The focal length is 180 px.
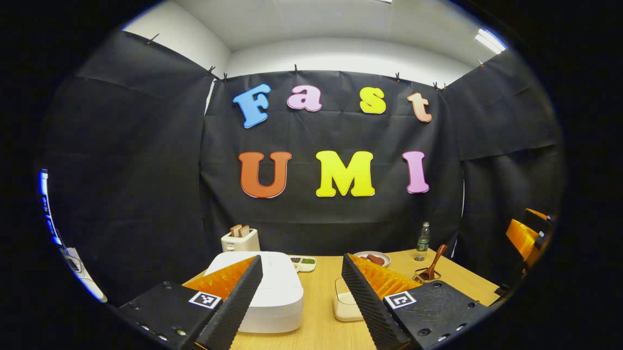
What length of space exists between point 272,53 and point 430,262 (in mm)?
2143

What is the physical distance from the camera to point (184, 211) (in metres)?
0.726

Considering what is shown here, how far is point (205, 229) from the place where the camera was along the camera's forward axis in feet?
2.731

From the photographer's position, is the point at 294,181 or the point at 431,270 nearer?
the point at 431,270

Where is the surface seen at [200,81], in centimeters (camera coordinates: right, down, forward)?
(-71.2, -70.8, 80.5)

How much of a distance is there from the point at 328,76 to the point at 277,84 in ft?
1.120

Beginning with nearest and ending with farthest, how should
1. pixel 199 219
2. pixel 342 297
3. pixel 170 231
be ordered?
1. pixel 342 297
2. pixel 170 231
3. pixel 199 219

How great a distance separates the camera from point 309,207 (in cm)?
89.4

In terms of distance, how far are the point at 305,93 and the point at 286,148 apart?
433 millimetres

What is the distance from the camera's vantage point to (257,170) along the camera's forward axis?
0.921 metres

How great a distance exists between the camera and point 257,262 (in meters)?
0.119

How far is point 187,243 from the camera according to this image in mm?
695

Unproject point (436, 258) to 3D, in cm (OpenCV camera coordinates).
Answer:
(38.5, 28.2, 36.8)

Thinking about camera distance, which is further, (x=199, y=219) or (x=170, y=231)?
(x=199, y=219)

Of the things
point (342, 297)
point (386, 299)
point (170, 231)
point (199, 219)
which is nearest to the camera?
point (386, 299)

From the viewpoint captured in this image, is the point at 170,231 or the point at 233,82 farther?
the point at 233,82

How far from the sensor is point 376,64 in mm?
1103

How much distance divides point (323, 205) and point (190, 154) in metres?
0.807

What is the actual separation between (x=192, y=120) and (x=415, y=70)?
1.765m

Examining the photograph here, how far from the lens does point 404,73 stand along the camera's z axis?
105.6cm

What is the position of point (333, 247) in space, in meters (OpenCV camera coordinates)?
(0.121, 0.444, 0.862)

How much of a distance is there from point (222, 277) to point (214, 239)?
0.983 meters

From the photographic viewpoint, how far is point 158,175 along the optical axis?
59.8 centimetres
